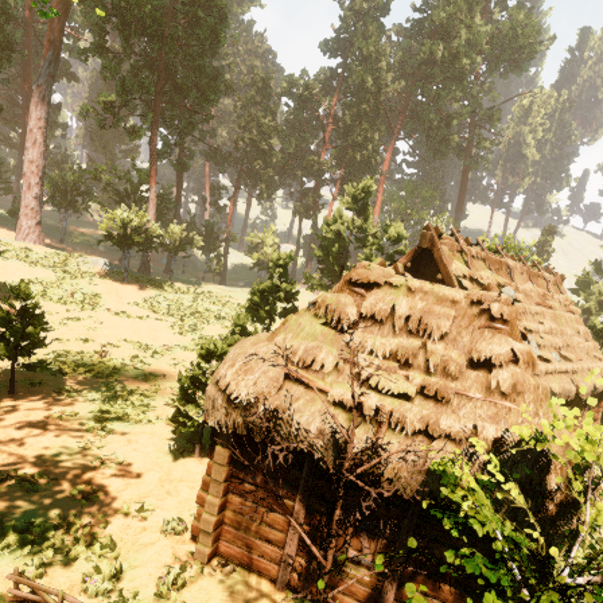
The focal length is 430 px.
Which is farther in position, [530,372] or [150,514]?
[150,514]

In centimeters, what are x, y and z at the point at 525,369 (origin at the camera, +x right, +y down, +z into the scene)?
(390, 120, 713)

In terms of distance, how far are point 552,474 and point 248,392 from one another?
5.03 metres

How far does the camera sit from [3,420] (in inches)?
504

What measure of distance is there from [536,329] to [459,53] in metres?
44.3

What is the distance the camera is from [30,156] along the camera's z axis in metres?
34.9

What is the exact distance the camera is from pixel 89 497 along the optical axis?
10107 mm

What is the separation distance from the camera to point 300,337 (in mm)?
8250

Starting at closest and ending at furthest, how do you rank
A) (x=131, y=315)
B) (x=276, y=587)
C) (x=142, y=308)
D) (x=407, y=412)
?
(x=407, y=412)
(x=276, y=587)
(x=131, y=315)
(x=142, y=308)

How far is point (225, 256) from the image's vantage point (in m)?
53.1

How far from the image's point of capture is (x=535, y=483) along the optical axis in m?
5.89

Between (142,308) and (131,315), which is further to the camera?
(142,308)

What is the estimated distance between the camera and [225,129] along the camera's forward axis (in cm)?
6897

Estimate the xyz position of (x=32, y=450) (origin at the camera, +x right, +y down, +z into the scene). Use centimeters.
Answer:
(-719, 407, 1171)

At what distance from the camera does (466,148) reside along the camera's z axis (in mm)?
57812

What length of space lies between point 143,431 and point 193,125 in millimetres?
34821

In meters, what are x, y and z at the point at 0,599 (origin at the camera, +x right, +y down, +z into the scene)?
(-5.07, 5.06, 7.08)

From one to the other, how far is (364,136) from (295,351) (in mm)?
48115

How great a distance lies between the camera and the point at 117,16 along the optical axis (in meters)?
33.5

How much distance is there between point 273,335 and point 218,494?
11.0ft

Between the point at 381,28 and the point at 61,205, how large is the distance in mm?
41092

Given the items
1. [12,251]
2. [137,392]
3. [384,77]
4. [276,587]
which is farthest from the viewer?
[384,77]

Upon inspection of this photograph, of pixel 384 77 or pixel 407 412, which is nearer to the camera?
pixel 407 412
